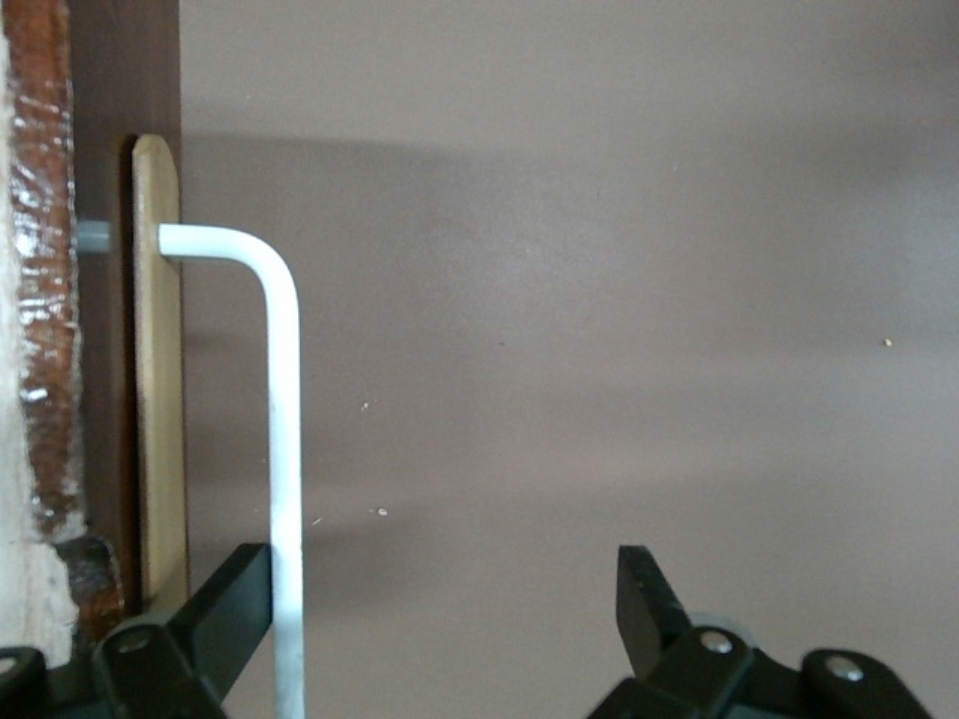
How much up-down offset separates the white U-shaped bar handle at (182,240) from the TCP's approach line in the tool frame (mm)? Number only. Count up as positive.

94

Is the white U-shaped bar handle at (182,240) right of the gripper or left of it?

left

